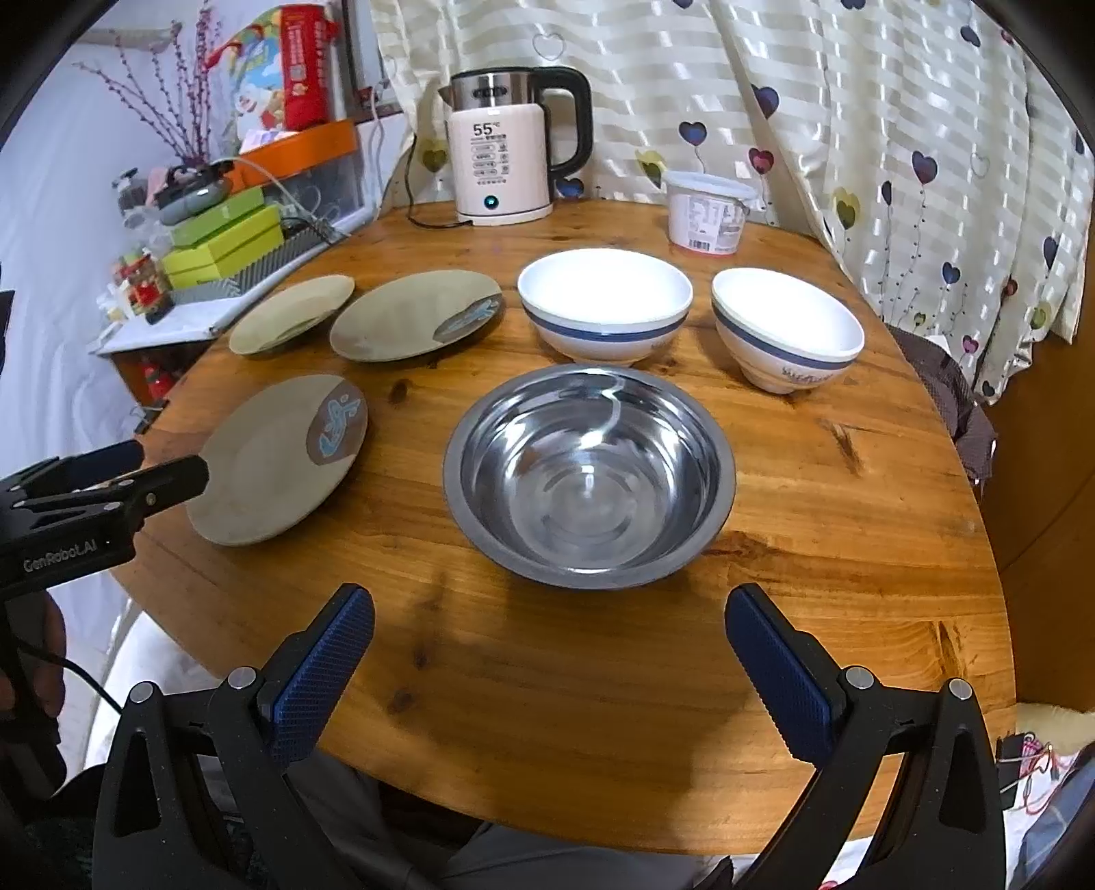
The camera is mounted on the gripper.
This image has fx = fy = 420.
### Which 3D move takes the white bowl @ <804, 347> to the electric kettle @ <499, 124>, stated as camera left/right, up/down and forward/back distances? Roughly is fine.
left by 21cm / up by 37cm / forward by 21cm

### As the frame is displayed, does the electric kettle sit down or up from the metal bowl @ <587, 477>?
up

### Is the metal bowl @ <587, 477> narrow enough to fit between gripper fingers that open to 20cm? Answer yes or no.
yes

### Taking the white bowl @ <804, 347> as the fixed target, in which direction, right or left, must the metal bowl @ <587, 477> travel within the frame?
right

### Looking at the metal bowl @ <587, 477>, would the electric kettle have to come closer to the camera or go farther from it to end up there?
closer

